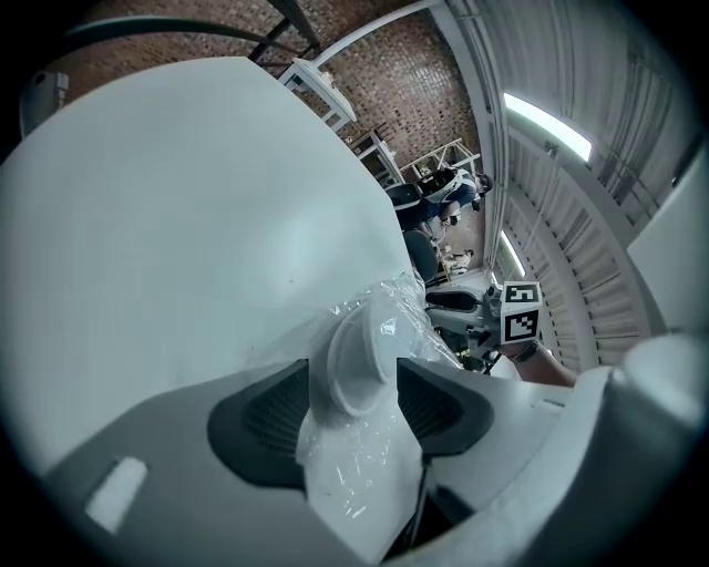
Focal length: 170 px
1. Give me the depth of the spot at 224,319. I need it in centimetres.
7.8 cm.
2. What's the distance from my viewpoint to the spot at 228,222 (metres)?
0.098 m.
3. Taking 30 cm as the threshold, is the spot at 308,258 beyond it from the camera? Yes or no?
No.
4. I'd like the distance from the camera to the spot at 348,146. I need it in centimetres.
218.7 cm.
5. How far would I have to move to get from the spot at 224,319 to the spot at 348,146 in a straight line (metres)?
2.953 m.
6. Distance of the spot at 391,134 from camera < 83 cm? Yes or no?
No.
